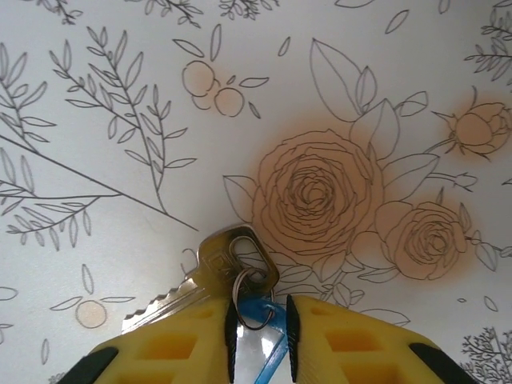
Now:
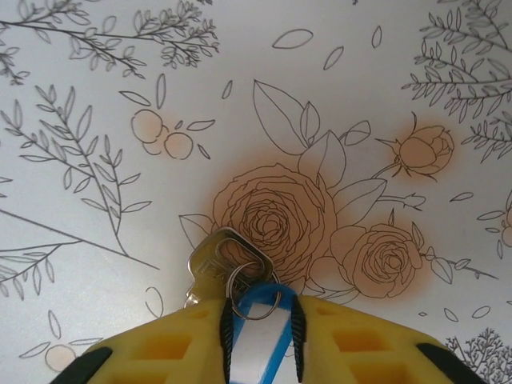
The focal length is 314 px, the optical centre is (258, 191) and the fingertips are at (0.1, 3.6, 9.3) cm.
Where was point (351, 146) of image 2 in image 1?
[406, 117]
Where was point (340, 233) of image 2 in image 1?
[386, 208]
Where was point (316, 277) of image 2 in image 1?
[357, 253]
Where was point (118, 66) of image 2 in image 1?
[173, 12]
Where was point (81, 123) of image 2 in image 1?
[130, 70]
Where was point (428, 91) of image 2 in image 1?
[492, 65]
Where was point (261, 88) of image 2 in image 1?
[319, 48]
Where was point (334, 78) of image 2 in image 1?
[395, 42]
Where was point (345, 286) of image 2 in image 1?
[385, 264]
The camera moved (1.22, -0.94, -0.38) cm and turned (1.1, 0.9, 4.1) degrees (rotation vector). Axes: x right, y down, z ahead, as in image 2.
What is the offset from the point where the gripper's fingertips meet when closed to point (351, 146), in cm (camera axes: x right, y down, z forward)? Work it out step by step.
Same point in image 1: (406, 117)
Lens distortion: small
Corrected for the turn = (406, 117) rotated by (-1.1, -0.9, -4.1) degrees = (394, 114)
Disparity in x = 394 - 351 = 43 px
Pixels from centre = 394 - 258 = 136 px
Depth = (focal length · move right - pixels from centre · move ahead) / disparity = (314 · 1.22 - 136 · (-0.38)) / 43 = (383.08 - (-51.68)) / 43 = 434.76 / 43 = 10.1 cm
Right of the camera = (x - centre x) · depth / focal length = (351 - 258) · 10.1 / 314 = 3.0 cm
Down from the camera = (y - centre y) · depth / focal length = (146 - 191) · 10.1 / 314 = -1.4 cm
From the fingertips = (right, down, depth) - fingertips = (3.0, -1.4, 10.1) - (0.1, 3.6, 9.3) = (2.9, -5.0, 0.8) cm
Between the fingers? no
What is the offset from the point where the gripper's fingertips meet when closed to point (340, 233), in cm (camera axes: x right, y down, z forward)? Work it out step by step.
Same point in image 1: (386, 208)
Lens distortion: small
Corrected for the turn = (386, 208) rotated by (-1.1, -0.9, -4.1) degrees = (382, 205)
Disparity in x = 382 - 340 = 42 px
Pixels from centre = 382 - 258 = 124 px
Depth = (focal length · move right - pixels from centre · move ahead) / disparity = (314 · 1.22 - 124 · (-0.38)) / 42 = (383.08 - (-47.12)) / 42 = 430.2 / 42 = 10.2 cm
Right of the camera = (x - centre x) · depth / focal length = (340 - 258) · 10.2 / 314 = 2.7 cm
Down from the camera = (y - centre y) · depth / focal length = (233 - 191) · 10.2 / 314 = 1.4 cm
From the fingertips = (right, down, depth) - fingertips = (2.7, 1.4, 10.2) - (0.1, 3.6, 9.3) = (2.6, -2.2, 0.9) cm
Between the fingers? no
